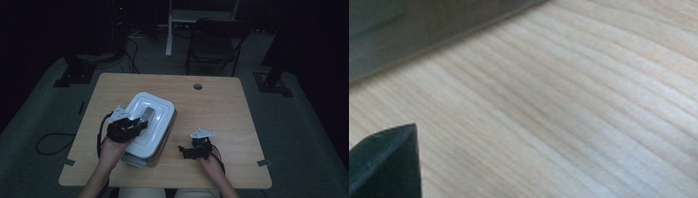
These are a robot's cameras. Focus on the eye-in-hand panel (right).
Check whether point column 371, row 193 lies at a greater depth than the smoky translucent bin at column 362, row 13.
no
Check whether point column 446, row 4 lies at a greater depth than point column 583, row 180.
yes
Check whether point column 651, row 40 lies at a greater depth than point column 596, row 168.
yes
